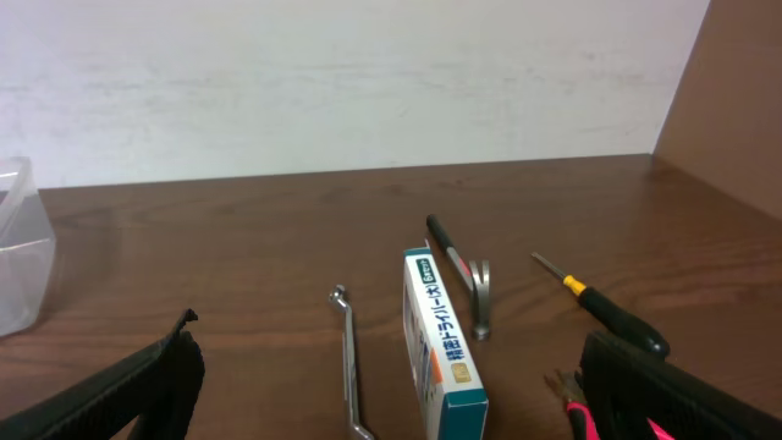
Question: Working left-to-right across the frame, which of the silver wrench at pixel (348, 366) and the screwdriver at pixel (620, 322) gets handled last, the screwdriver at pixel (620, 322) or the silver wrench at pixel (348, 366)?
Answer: The screwdriver

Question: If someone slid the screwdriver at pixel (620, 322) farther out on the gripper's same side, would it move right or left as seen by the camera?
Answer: Right

